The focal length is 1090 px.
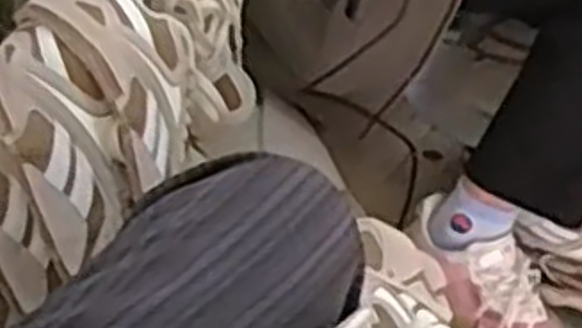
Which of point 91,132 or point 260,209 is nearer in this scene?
point 260,209

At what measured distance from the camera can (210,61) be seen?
89.0 centimetres

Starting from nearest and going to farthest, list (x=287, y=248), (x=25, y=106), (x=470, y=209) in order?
(x=287, y=248) < (x=25, y=106) < (x=470, y=209)

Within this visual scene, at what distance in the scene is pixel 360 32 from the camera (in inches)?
40.15

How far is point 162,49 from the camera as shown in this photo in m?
0.762

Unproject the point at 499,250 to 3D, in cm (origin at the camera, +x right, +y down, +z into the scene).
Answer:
(20.3, 8.4, 107.3)

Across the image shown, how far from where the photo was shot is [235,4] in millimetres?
908

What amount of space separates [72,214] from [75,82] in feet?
0.286

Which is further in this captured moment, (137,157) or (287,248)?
(137,157)

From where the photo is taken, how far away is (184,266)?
561mm

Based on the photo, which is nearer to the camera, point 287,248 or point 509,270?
point 287,248

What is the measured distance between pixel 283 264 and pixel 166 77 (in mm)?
225

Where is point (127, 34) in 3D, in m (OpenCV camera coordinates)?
(-0.111, -0.087, 0.730)

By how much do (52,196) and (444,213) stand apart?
0.490 m

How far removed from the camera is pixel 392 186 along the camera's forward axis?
1266 millimetres

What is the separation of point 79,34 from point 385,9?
369 millimetres

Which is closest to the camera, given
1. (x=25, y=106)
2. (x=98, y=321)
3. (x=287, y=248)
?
(x=98, y=321)

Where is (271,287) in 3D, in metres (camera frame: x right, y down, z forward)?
(-0.010, 0.064, 0.574)

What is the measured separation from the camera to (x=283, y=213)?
596 mm

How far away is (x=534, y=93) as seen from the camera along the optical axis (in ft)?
3.397

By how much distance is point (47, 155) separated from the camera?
2.314ft

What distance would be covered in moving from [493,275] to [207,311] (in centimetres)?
57.6

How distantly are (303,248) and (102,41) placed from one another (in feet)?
0.731
